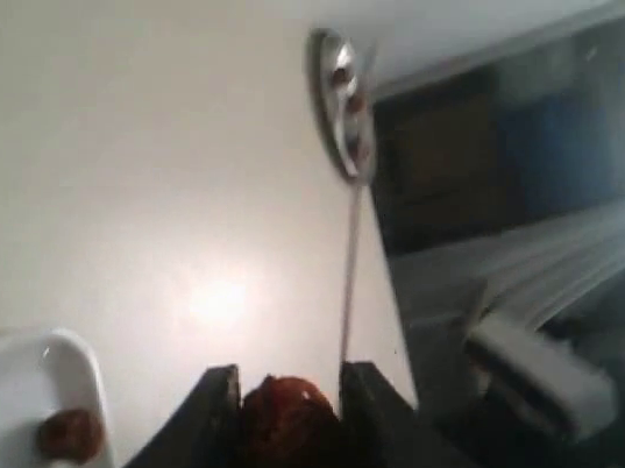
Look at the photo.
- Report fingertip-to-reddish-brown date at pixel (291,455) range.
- 1.6 centimeters.
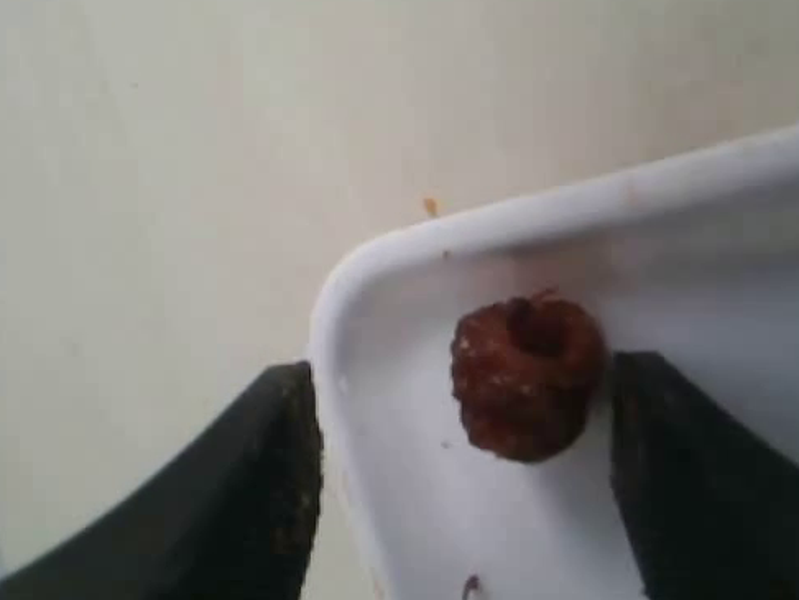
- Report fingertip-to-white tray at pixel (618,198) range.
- 4.0 centimeters.
